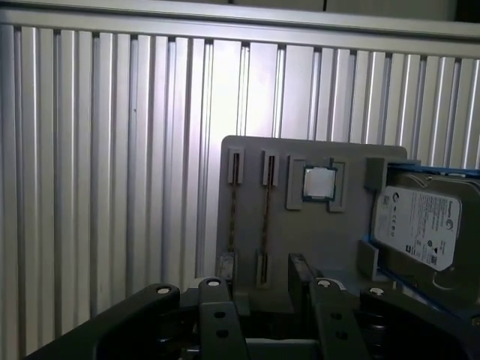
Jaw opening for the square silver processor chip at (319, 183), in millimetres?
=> About 32 millimetres
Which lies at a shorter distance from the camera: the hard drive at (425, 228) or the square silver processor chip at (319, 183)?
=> The hard drive
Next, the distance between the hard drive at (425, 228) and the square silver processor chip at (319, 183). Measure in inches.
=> About 4.2 inches
